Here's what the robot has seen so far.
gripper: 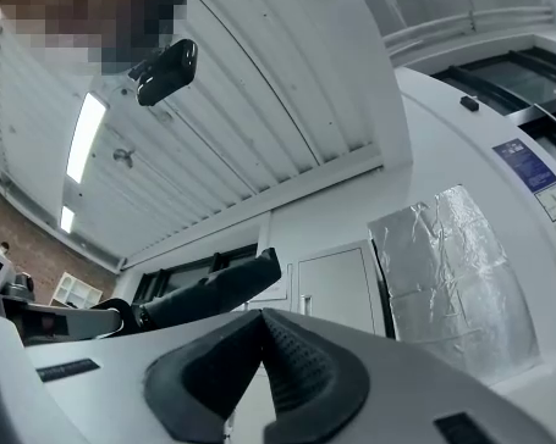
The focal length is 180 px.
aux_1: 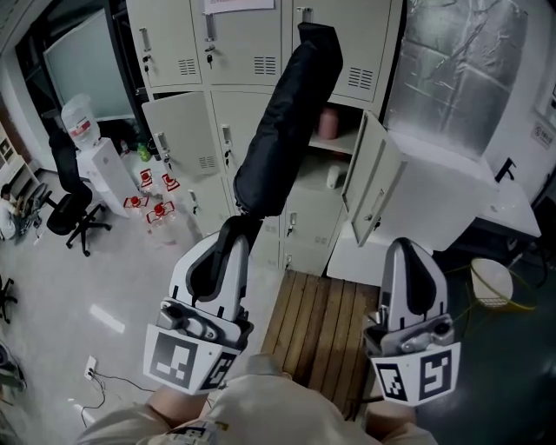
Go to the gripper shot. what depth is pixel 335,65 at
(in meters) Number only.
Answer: 0.99
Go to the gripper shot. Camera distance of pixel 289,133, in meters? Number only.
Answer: 1.40
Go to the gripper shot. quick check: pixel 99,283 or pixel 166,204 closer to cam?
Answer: pixel 166,204
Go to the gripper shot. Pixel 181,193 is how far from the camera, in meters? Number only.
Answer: 1.94
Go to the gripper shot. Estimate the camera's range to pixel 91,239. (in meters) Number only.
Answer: 3.17
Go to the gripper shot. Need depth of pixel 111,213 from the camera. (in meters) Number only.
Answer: 2.33
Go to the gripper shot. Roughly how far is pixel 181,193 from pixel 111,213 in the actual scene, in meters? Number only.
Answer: 1.64
